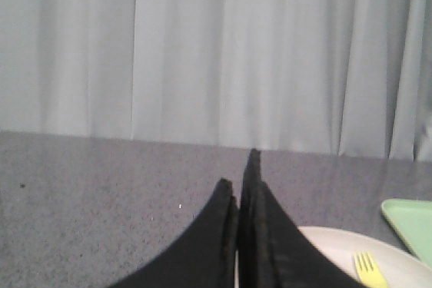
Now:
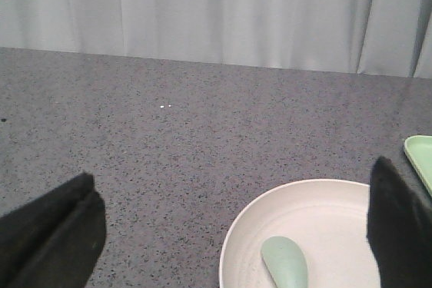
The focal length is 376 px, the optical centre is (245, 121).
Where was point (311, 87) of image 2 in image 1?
[298, 165]
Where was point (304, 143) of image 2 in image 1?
[293, 207]
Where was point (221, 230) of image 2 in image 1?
hidden
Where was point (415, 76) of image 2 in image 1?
[390, 157]
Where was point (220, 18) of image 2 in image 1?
[217, 107]
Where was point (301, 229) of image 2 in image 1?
hidden
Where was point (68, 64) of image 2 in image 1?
[80, 146]
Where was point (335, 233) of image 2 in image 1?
hidden
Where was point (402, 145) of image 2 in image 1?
[381, 210]
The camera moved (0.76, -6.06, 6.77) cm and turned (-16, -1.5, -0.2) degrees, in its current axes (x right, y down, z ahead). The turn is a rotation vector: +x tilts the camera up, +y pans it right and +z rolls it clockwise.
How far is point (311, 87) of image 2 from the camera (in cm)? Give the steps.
Match in image 1: (298, 165)
Lens distortion: small
Without the rotation = (298, 165) rotated by (16, 1.5, 0.2) degrees = (309, 59)
Shift in y = 59 − 87 = -28 px
Pixels from centre = 59 − 121 = -62 px
Depth = (focal length × move down − pixels from centre × move ahead) / shift = (376 × (-6.06) − (-62) × 6.77) / (-28) = (-2278.56 − (-419.74)) / (-28) = -1858.82 / (-28) = 66.4 cm
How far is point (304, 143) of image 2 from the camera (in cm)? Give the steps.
Match in image 1: (293, 207)
Lens distortion: small
Without the rotation = (293, 207) rotated by (16, 1.5, 0.2) degrees = (302, 101)
Shift in y = 101 − 143 = -42 px
Pixels from centre = 101 − 121 = -20 px
Depth = (focal length × move down − pixels from centre × move ahead) / shift = (376 × (-6.06) − (-20) × 6.77) / (-42) = (-2278.56 − (-135.4)) / (-42) = -2143.16 / (-42) = 51.0 cm
